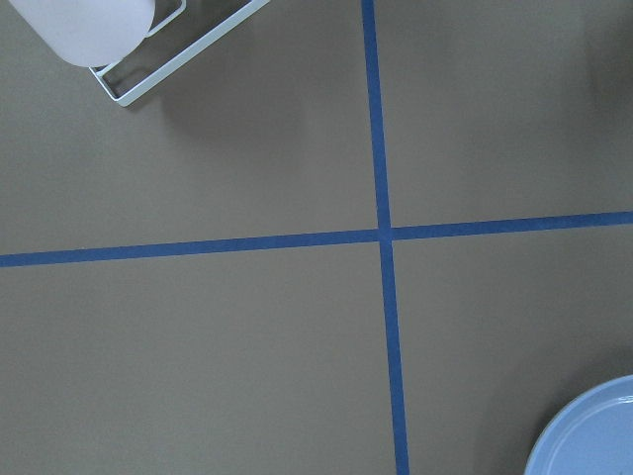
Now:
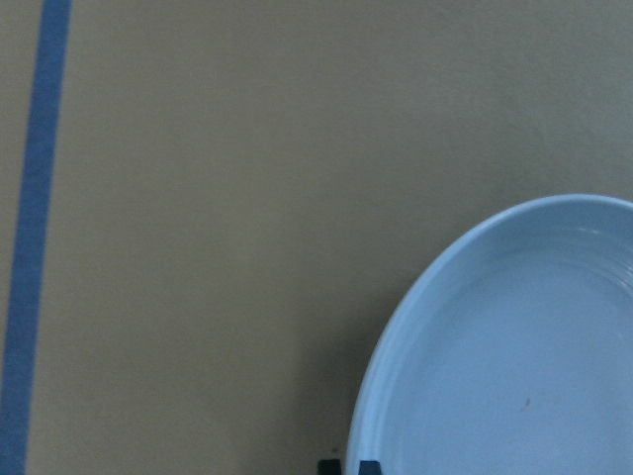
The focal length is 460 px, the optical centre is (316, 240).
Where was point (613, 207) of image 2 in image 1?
out of view
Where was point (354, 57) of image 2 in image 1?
[567, 298]
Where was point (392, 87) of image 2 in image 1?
[591, 311]
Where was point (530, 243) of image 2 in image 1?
out of view
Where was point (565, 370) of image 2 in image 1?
out of view
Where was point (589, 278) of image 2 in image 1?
out of view
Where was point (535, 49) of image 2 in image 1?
out of view
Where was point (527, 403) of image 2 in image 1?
out of view
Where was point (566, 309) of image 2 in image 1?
out of view
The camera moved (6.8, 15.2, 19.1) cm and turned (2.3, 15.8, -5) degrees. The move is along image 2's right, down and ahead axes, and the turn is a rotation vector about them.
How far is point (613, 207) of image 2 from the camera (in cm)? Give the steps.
In image 1: out of view, so can't triangulate
Estimated depth ≈ 18.6 cm
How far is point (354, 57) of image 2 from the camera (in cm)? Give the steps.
In image 1: (567, 298)
Lens distortion: small
With the camera's turn undone = (567, 298) rotated by (-2.3, -15.8, 5) degrees = (416, 325)
Shift in y = 325 - 57 = 268 px
Pixels from centre = 325 - 240 = 85 px
Depth = (focal length * move down - pixels from centre * move ahead) / shift = (460 * 15.2 - 85 * 19.1) / 268 = (6992 - 1623.5) / 268 = 5368.5 / 268 = 20.0 cm
